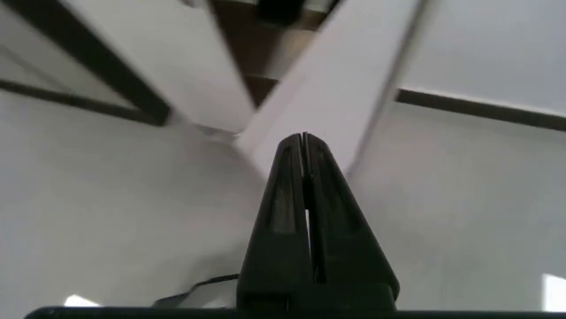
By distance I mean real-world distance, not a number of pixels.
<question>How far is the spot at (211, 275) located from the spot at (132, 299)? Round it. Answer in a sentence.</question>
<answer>From the spot at (211, 275) to the spot at (132, 299) it is 30 centimeters.</answer>
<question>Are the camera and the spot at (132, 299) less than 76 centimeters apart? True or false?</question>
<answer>false</answer>
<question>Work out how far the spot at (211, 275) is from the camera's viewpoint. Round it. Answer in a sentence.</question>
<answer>The range from the camera to the spot at (211, 275) is 98 centimeters.</answer>
